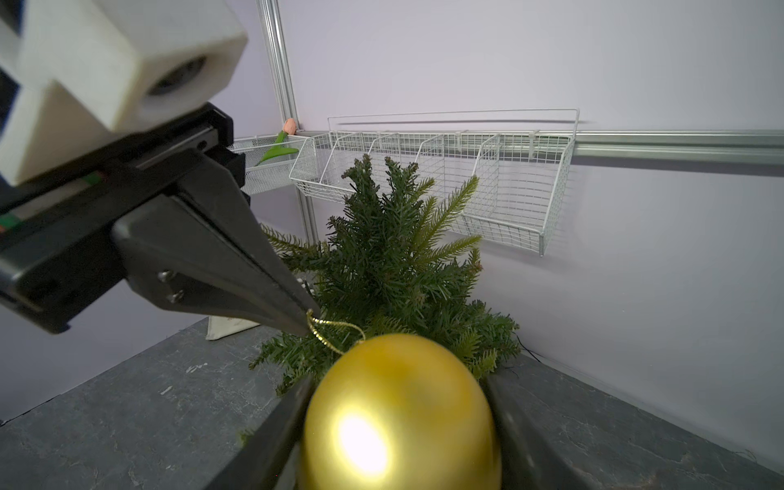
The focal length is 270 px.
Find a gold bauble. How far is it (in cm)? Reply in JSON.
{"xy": [401, 429], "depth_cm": 6.6}
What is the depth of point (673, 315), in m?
0.401
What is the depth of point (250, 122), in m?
0.766
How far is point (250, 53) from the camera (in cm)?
75.2
